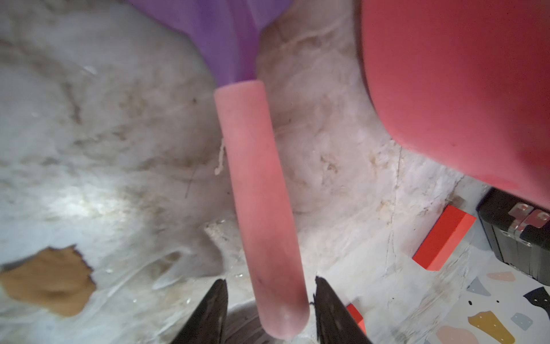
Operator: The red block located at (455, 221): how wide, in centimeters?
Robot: 2.9
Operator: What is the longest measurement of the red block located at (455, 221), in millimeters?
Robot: 60
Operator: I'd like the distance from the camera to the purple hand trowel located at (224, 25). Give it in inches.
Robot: 2.3
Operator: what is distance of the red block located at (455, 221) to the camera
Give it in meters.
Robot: 0.173
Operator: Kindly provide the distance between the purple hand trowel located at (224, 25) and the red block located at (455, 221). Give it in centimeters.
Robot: 22.8
